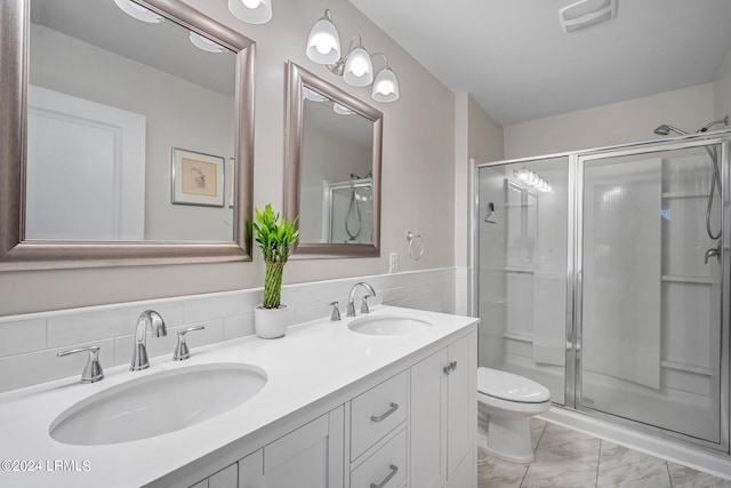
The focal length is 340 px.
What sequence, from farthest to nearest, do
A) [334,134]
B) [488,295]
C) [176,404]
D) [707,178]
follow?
[488,295], [707,178], [334,134], [176,404]

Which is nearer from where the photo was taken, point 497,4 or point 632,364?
point 497,4

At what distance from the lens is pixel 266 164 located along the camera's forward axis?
1295 mm

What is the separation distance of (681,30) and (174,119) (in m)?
2.60

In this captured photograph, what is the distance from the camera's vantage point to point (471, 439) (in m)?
1.49

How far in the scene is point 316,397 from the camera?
0.73 m

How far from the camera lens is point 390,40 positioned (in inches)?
77.6

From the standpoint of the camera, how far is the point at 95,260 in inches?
34.2

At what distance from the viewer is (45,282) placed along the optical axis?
2.63ft

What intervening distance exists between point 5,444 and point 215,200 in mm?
753

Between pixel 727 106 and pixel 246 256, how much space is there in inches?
120

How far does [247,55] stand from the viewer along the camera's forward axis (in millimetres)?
1206

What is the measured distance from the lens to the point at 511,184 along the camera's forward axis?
268 centimetres

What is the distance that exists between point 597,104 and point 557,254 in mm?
1446

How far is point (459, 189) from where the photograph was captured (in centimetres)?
267

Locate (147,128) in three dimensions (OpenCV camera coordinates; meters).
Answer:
(-0.63, -0.33, 0.98)

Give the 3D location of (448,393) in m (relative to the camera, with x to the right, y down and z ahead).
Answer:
(0.32, 0.57, 1.28)

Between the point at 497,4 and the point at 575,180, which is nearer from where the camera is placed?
the point at 497,4

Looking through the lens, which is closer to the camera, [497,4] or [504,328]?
[497,4]

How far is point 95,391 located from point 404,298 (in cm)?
152

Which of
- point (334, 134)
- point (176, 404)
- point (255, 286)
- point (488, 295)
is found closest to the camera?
point (176, 404)

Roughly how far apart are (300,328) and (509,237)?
2014 millimetres

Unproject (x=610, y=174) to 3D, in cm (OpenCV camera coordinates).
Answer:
(167, -47, 229)
